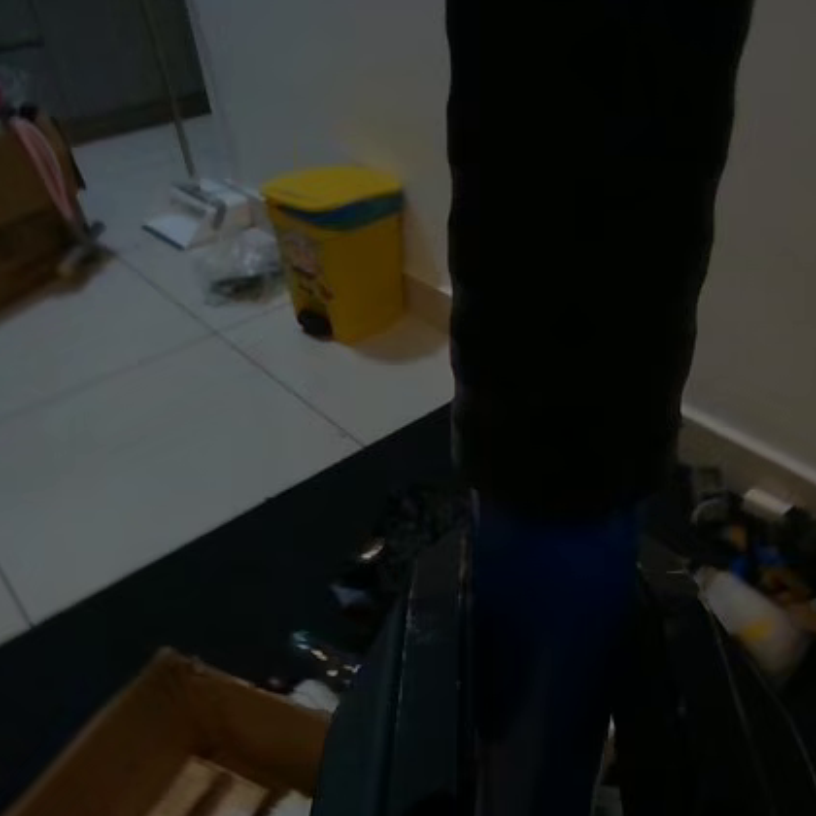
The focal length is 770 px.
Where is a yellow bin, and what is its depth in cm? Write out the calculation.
Pixel: (335, 216)
Edge pixels: (285, 268), (401, 236)
Span in pixels = sqrt((401 - 285)^2 + (268 - 236)^2) = 120 px
Actual span: about 20.0 cm
Distance = focal length * actual span / span in pixels = 770 * 20.0 / 120 = 128.3 cm
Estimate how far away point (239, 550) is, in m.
0.942
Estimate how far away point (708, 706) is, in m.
0.070
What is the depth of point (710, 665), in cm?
7.6
